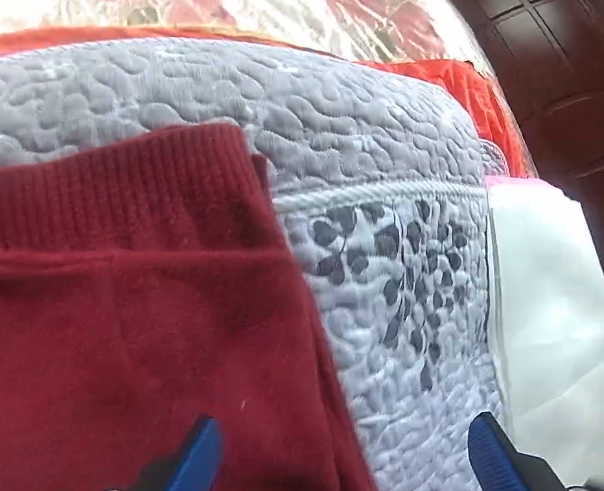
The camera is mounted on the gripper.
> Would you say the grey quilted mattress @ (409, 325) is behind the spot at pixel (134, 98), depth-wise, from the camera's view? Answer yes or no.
Yes
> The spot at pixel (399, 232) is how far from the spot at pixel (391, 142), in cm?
Approx. 7.5 centimeters
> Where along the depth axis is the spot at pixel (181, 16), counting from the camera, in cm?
Approx. 59.3 centimeters
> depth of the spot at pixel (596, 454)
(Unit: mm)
Approx. 431 millimeters
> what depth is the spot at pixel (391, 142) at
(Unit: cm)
Approx. 30.8 centimeters
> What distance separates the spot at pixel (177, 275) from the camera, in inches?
Approx. 7.6 inches
